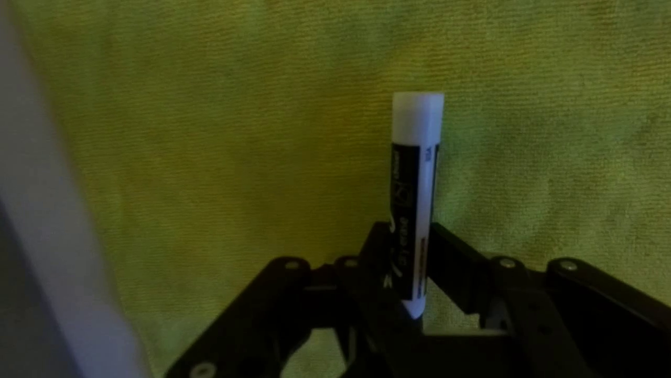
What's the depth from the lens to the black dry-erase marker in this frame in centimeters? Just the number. 14.7
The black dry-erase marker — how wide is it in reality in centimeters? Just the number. 1.7
